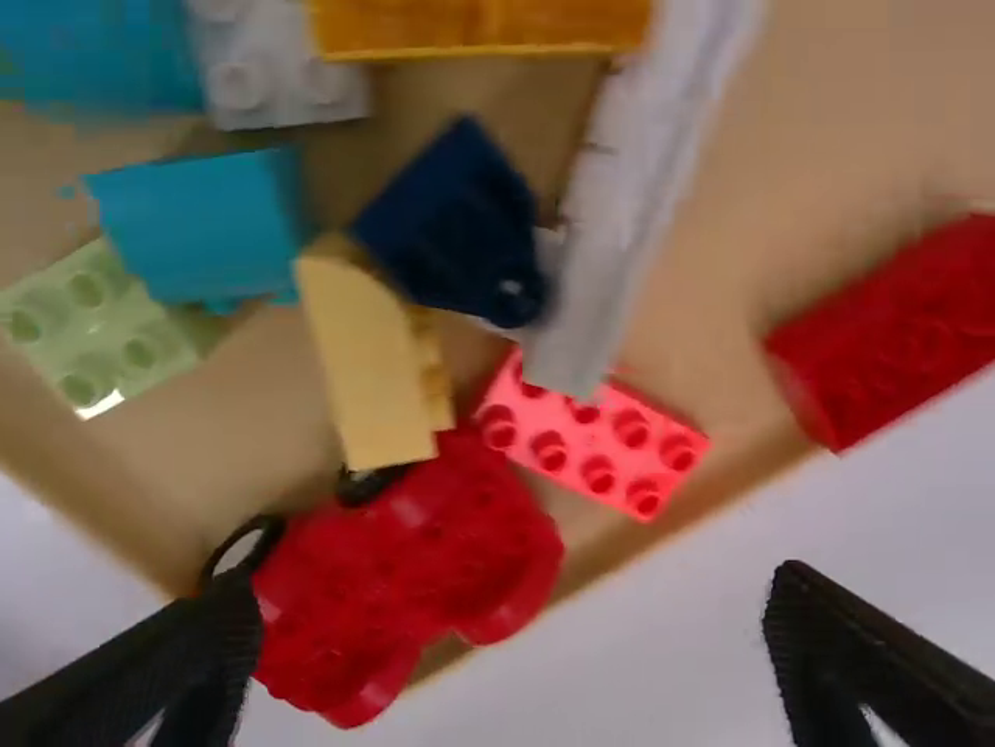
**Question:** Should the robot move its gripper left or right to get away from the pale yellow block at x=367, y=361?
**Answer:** right

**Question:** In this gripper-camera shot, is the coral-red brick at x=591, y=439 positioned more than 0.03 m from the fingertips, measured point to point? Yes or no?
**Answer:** Yes.

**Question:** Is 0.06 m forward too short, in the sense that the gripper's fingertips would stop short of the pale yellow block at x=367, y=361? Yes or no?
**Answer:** No.

